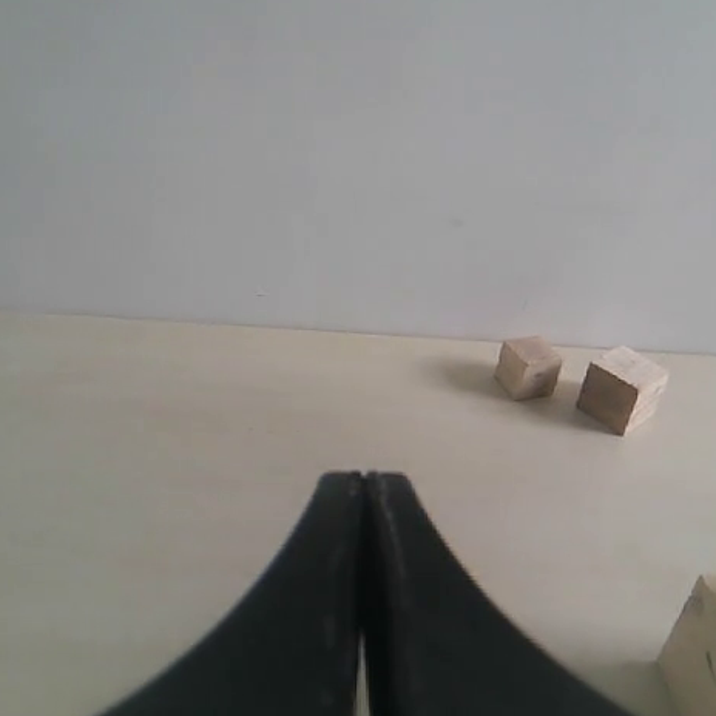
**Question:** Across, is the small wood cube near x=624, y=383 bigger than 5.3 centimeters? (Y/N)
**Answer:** Y

